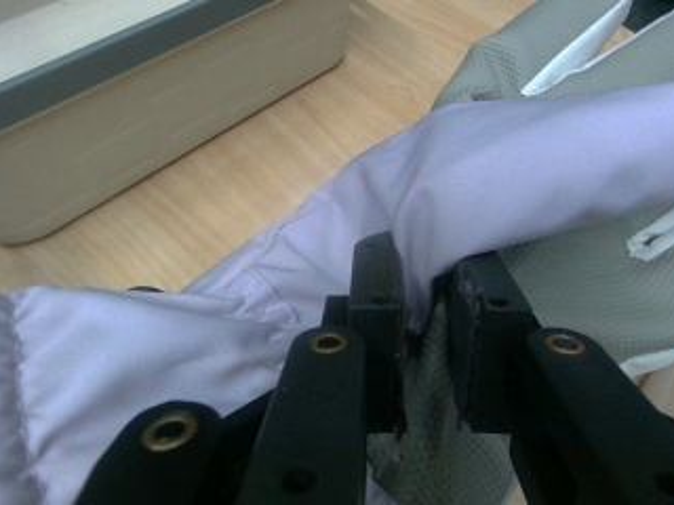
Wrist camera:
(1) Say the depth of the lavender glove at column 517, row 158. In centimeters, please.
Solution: 8.2 cm
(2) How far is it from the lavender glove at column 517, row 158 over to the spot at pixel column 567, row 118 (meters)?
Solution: 0.012 m
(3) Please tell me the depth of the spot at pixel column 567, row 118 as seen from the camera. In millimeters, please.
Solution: 81 mm
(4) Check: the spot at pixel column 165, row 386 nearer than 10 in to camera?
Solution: Yes
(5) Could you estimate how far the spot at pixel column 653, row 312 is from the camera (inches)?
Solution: 3.7 in
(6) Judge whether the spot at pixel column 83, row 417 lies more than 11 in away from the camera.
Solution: No
